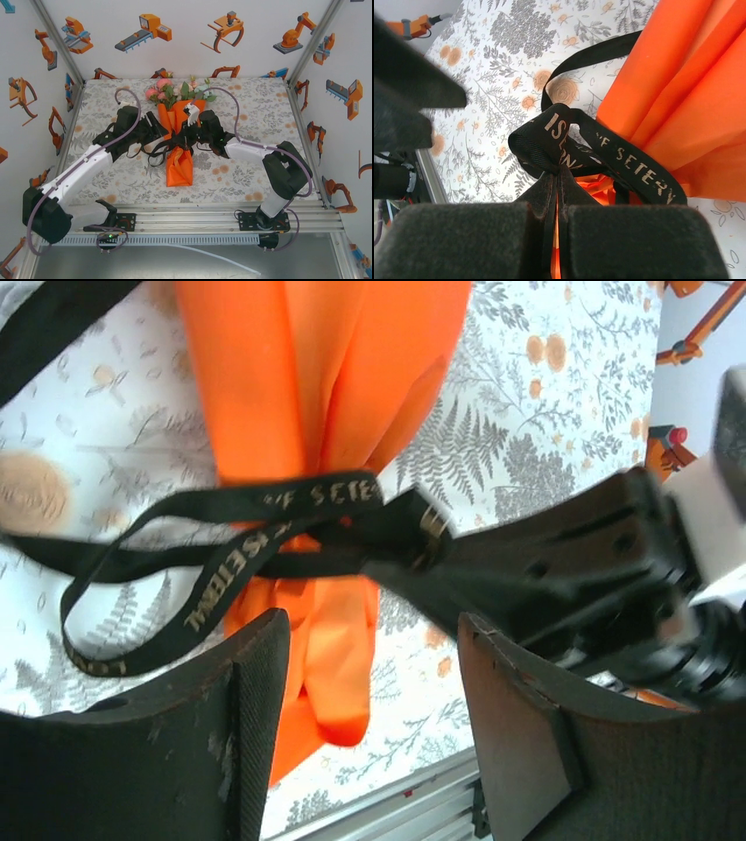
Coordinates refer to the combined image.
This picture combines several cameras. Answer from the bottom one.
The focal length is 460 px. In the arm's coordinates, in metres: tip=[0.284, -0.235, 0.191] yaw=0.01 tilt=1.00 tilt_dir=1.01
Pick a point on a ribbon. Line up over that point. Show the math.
Ribbon: pixel (321, 496)
Going straight down, the gripper lands at: (235, 584)
Gap right in the picture ≈ 0.047 m
Gap up in the picture ≈ 0.047 m
Picture right, in the arm's axes = (cos(yaw), sin(yaw)) = (cos(0.01), sin(0.01)) = (1.000, 0.010)
Picture up, in the arm's axes = (-sin(yaw), cos(yaw)) = (-0.010, 1.000)
Move = gap right × picture right + gap up × picture up = 0.047 × (1.000, 0.010) + 0.047 × (-0.010, 1.000) = (0.047, 0.047) m
New position = tip + move = (0.284, -0.235) + (0.047, 0.047) = (0.331, -0.188) m
Length of the move = √(0.047² + 0.047²) = 0.066 m
Lined up before the move (within 0.02 m)? 0.066 ≥ 0.02, so no
